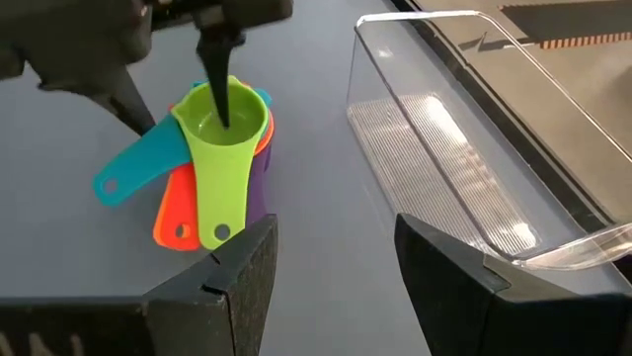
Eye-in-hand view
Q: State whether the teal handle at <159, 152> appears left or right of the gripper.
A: Left.
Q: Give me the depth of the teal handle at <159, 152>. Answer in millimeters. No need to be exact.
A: About 225 mm.
